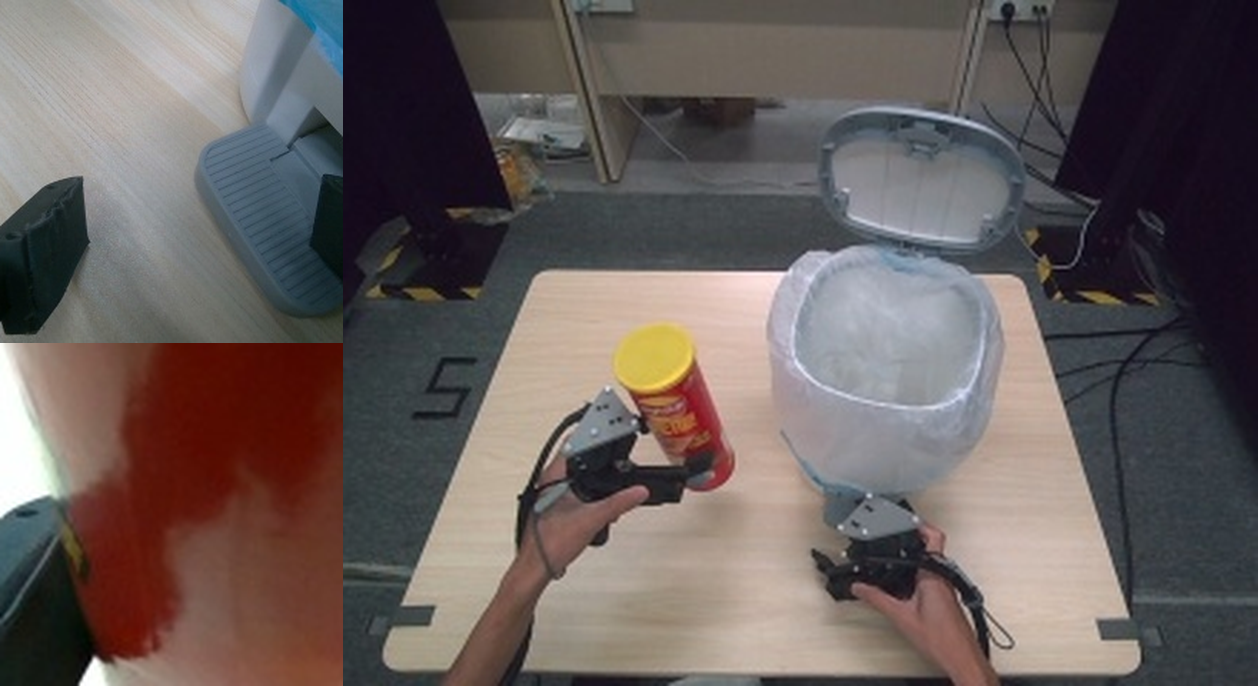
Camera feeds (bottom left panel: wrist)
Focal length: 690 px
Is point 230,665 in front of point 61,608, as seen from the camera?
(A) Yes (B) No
A
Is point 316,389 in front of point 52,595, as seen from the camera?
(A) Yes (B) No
A
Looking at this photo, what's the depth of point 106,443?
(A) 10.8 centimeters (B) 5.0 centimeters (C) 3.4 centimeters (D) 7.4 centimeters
B
